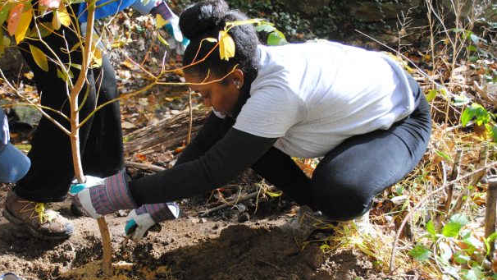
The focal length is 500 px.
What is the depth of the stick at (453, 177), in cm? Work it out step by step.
Opposite edges: (461, 148), (445, 213)
Actual size ~ 32.6 cm
Size in the image = sqrt((461 - 445)**2 + (213 - 148)**2) = 67 px
Depth = focal length * actual size / size in the image = 500 * 32.6 / 67 = 243.3 cm
